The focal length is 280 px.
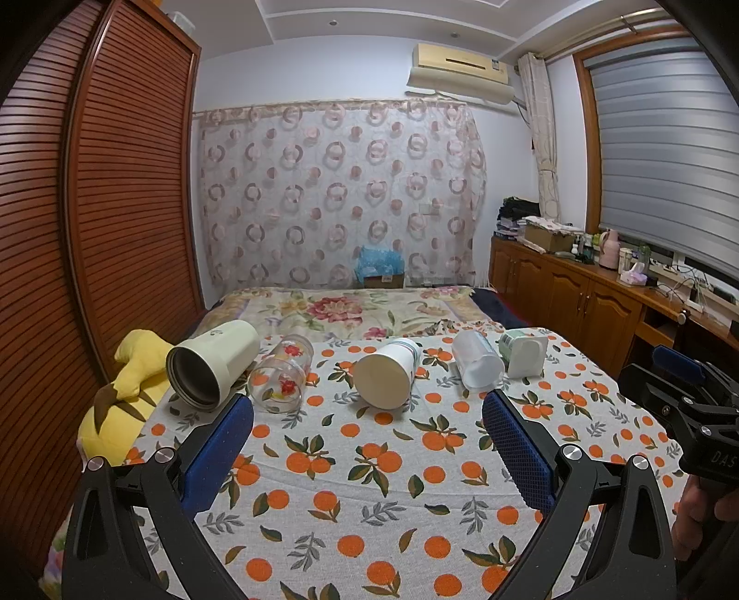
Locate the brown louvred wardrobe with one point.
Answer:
(116,208)

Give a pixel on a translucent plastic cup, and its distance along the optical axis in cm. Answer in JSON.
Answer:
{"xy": [475, 363], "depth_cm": 33.4}

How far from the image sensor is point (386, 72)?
1655 millimetres

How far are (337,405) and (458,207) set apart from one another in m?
2.143

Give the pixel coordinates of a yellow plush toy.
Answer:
(124, 397)

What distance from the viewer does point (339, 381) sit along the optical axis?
377 millimetres

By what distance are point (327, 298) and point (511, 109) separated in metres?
2.316

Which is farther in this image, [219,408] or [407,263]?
[407,263]

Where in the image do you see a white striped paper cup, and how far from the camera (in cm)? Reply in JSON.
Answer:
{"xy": [386, 373], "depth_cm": 30.8}

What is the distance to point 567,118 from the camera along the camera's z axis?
4.471 feet

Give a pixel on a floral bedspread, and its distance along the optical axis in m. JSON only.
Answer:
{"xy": [347, 309], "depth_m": 1.326}

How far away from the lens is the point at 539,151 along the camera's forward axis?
167.9cm

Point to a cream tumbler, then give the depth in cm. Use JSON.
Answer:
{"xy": [209, 365], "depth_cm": 27.6}

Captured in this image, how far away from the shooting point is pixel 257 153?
5.938 feet

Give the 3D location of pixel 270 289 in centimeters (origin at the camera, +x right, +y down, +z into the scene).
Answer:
(-55.0, -13.8, 152.2)

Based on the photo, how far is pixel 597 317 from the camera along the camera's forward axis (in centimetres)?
113.5

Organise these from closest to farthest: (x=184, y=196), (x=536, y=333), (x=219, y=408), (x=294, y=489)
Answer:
(x=294, y=489) < (x=219, y=408) < (x=536, y=333) < (x=184, y=196)

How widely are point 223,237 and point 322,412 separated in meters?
2.159

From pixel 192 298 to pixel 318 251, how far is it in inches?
45.85

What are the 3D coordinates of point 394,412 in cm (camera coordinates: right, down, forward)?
(2.9, 11.6, 31.8)

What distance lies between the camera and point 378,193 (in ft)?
6.730

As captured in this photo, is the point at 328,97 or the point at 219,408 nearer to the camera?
the point at 219,408

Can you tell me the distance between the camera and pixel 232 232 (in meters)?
2.015
